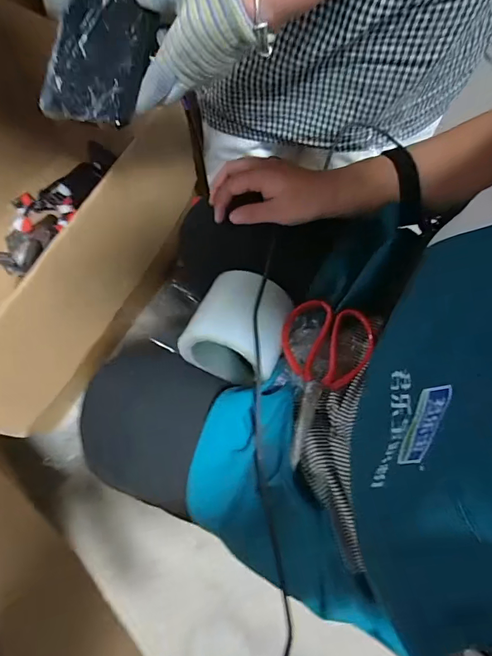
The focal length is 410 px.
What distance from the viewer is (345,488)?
1.277 ft

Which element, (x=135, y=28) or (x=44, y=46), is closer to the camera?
(x=135, y=28)

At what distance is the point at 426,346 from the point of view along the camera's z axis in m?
0.32

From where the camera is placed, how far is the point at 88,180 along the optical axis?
3.470 feet

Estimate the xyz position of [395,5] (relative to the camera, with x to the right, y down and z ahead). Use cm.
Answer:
(15.3, -33.2, 42.6)

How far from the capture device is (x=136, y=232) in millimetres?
714

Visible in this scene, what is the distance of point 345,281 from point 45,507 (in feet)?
2.26

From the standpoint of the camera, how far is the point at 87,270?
648 millimetres

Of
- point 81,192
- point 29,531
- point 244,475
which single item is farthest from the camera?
point 81,192

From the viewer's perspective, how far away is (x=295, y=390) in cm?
43.3

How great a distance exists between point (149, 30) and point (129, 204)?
0.33m

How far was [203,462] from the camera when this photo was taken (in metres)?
0.41

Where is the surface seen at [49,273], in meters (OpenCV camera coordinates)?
(-0.273, -0.076, 0.576)

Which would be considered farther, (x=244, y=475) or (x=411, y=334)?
(x=244, y=475)

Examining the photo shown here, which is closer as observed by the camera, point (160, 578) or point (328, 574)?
point (328, 574)

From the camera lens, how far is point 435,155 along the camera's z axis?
42.4 cm

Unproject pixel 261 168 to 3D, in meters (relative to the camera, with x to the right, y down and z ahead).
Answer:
(0.016, -0.167, 0.435)

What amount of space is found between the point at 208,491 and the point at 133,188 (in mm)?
478

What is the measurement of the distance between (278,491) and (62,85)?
42.8 centimetres

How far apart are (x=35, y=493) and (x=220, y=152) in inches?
27.78

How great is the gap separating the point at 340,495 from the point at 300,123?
1.695ft

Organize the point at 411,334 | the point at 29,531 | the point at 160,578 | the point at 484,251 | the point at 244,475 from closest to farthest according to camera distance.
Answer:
the point at 484,251, the point at 411,334, the point at 244,475, the point at 29,531, the point at 160,578

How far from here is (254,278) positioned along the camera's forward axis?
0.45 meters
